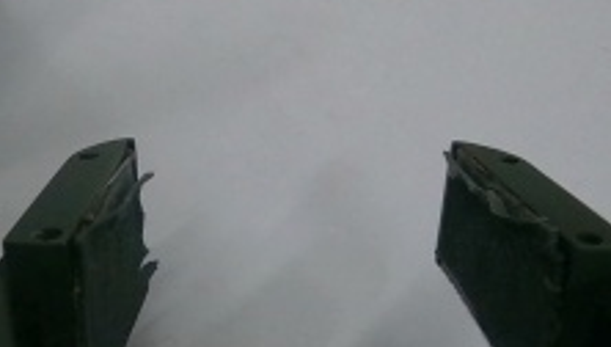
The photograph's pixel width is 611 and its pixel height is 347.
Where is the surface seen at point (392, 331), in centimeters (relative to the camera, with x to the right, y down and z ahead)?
(1.8, 3.3, 12.4)

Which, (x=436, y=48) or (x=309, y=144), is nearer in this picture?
(x=309, y=144)

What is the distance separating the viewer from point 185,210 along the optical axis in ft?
0.420

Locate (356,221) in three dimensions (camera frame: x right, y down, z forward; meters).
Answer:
(0.011, 0.011, 0.137)

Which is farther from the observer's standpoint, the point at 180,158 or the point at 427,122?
the point at 427,122

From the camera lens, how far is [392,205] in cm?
14.3

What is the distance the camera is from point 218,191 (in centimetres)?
13.3

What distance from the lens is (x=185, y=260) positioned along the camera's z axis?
0.122 m

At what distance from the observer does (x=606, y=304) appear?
0.253 ft

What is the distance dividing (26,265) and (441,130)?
0.116m

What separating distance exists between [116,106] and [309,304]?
0.212ft

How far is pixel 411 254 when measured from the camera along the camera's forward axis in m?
0.136

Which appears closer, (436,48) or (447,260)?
(447,260)

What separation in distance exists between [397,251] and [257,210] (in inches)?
1.29

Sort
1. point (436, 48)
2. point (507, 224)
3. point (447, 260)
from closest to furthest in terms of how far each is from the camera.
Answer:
point (507, 224) → point (447, 260) → point (436, 48)

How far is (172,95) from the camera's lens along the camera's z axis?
0.476 ft

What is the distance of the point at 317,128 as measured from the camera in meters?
0.151

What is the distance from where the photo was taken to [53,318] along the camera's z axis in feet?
0.231

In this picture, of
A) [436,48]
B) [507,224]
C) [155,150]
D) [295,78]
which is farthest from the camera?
[436,48]

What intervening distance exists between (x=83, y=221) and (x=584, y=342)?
0.066m

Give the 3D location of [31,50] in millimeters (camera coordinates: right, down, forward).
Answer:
(-67, -30, 142)

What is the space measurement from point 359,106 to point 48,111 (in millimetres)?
77

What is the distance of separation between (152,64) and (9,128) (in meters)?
0.038
